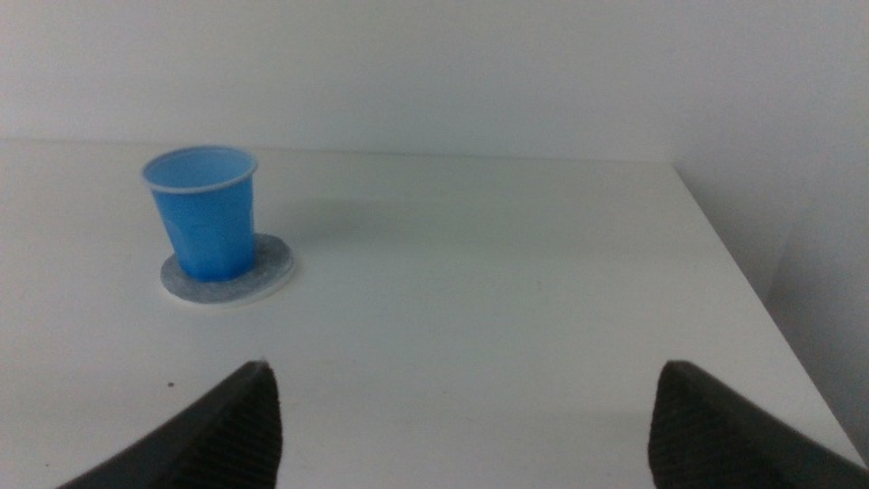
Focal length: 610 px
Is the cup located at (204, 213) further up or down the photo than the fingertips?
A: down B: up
B

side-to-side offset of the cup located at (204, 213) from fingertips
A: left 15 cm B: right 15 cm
A

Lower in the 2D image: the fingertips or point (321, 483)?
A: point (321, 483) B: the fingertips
A

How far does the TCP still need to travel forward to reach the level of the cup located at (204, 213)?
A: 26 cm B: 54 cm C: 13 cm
A

